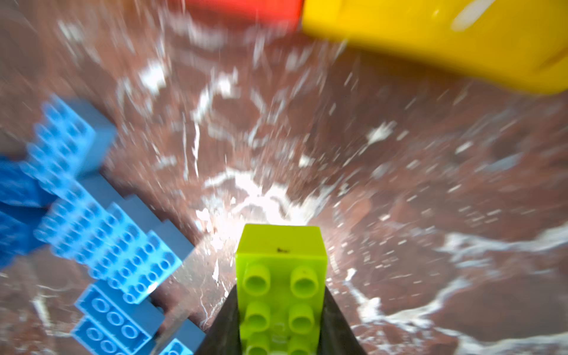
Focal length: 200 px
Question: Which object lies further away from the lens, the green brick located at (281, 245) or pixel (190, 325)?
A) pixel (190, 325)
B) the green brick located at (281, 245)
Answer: A

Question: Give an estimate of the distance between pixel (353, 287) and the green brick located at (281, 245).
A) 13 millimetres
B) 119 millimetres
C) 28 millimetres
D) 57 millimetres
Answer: B

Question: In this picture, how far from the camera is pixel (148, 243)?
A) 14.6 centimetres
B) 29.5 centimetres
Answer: A

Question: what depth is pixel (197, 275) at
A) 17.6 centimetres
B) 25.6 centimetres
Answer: A

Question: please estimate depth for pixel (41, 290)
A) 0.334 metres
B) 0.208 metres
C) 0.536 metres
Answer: B

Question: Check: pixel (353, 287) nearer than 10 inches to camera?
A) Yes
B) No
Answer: A

